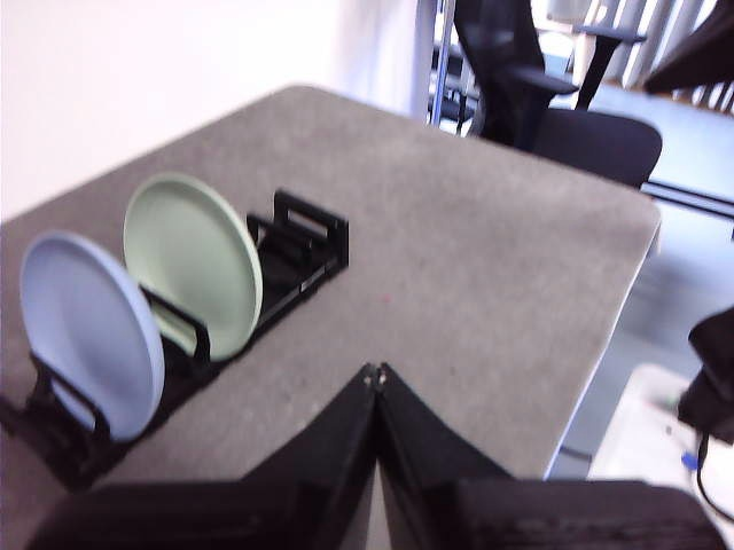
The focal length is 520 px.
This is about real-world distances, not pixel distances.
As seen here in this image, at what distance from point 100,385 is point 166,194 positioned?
20.2cm

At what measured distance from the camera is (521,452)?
518mm

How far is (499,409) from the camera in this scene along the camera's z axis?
551mm

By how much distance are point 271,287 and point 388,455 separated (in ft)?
1.880

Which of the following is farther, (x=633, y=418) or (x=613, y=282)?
(x=613, y=282)

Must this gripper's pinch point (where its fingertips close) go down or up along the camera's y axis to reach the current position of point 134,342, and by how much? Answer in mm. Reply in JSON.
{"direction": "down", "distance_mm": 32}

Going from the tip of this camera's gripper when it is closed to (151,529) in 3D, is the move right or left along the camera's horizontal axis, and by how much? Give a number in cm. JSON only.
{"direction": "left", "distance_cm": 2.2}

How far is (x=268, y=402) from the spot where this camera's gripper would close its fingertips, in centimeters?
44.2

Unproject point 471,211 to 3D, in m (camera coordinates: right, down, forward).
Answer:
(0.149, -0.100, 0.808)

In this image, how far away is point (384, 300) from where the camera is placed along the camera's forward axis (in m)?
0.662

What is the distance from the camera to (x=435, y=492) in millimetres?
67

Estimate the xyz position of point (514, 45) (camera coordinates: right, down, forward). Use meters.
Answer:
(0.442, -0.737, 1.670)

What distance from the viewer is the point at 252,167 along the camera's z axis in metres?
0.877

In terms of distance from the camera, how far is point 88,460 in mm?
472

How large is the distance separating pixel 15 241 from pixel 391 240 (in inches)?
20.50

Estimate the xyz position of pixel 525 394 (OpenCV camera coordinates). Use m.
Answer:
(0.162, 0.129, 0.565)

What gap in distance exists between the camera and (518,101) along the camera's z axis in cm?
156.4

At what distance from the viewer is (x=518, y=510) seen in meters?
0.054

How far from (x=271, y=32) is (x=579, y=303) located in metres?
0.781

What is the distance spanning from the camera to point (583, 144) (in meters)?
1.606

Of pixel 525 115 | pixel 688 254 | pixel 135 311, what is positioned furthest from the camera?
pixel 688 254

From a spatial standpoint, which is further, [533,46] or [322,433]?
[533,46]

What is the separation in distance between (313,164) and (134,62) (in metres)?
0.314

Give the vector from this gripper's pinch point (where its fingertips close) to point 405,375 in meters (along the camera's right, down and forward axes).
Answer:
(0.033, 0.084, 0.445)

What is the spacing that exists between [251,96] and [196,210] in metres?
0.599

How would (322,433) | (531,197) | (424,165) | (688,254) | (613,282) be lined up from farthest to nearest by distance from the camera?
(688,254) > (424,165) > (531,197) > (613,282) > (322,433)

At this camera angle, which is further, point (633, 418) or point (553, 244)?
point (553, 244)
